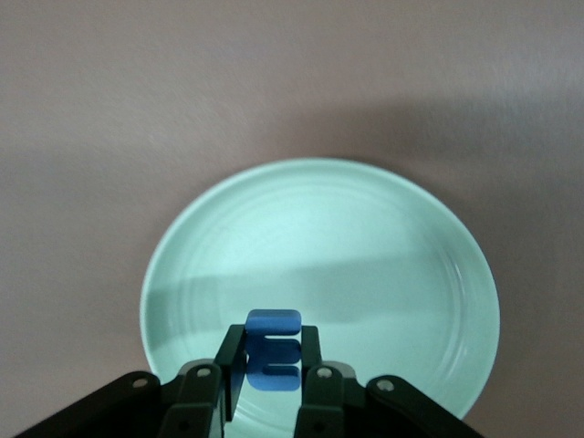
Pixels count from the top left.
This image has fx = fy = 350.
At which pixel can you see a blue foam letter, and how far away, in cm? x=272, y=350, 14.6 cm
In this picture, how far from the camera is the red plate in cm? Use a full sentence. No red plate in view, so I can't say.
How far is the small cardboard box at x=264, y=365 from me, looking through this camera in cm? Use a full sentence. This photo doesn't show any small cardboard box.
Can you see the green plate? yes
